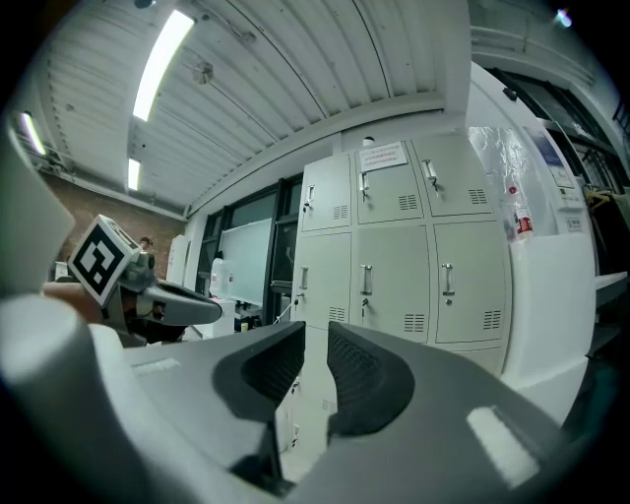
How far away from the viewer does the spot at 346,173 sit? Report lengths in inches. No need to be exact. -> 27 in
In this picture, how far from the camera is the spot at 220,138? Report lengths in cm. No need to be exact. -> 153 cm
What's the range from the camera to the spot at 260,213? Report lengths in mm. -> 2360 mm
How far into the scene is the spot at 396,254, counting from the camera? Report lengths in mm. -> 506 mm
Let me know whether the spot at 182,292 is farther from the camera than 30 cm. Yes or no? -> no
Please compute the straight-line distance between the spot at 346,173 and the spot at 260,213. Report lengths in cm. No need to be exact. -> 202 cm
